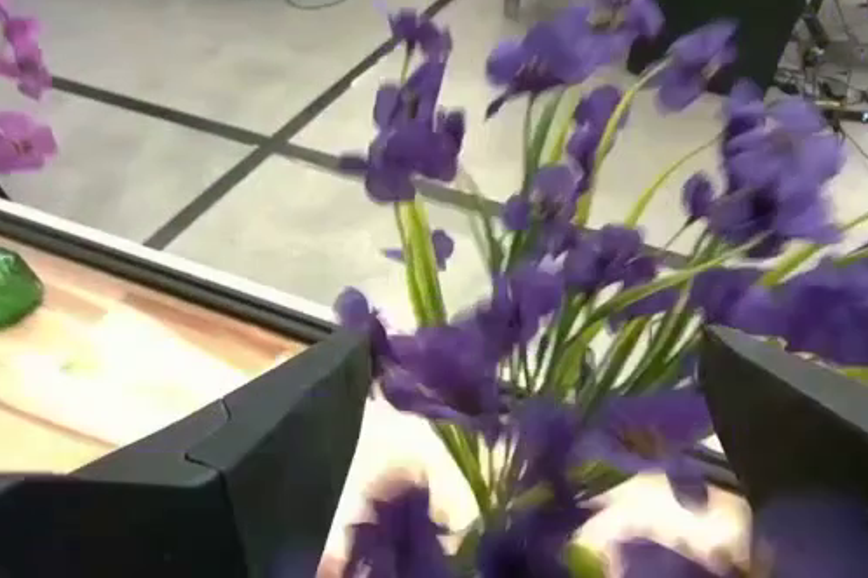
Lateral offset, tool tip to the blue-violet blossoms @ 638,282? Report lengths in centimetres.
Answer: Estimate: 3.7 centimetres to the right.
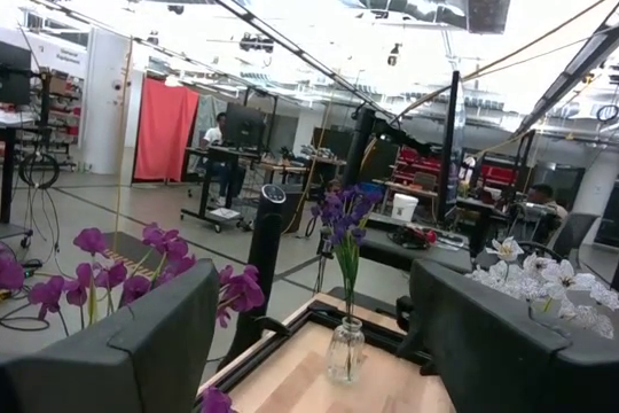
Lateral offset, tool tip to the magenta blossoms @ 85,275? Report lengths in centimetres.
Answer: Estimate: 17.7 centimetres to the left.
